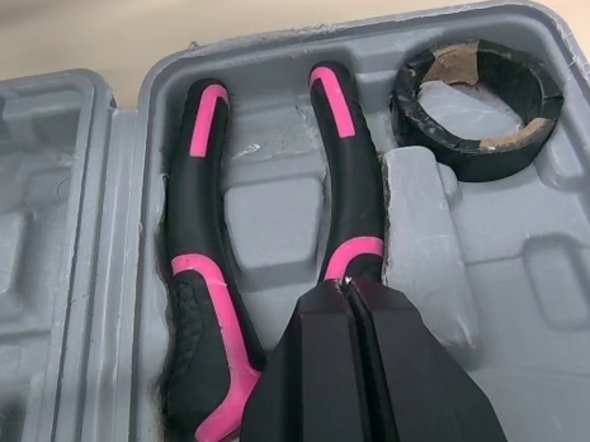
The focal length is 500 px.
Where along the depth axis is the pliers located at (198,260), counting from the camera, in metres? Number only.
0.120
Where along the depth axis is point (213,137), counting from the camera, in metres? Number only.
0.142
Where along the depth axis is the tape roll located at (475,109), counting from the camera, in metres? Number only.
0.143
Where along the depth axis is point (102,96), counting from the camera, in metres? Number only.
0.149
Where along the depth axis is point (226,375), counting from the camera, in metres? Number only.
0.104
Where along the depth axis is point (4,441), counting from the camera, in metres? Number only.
0.106
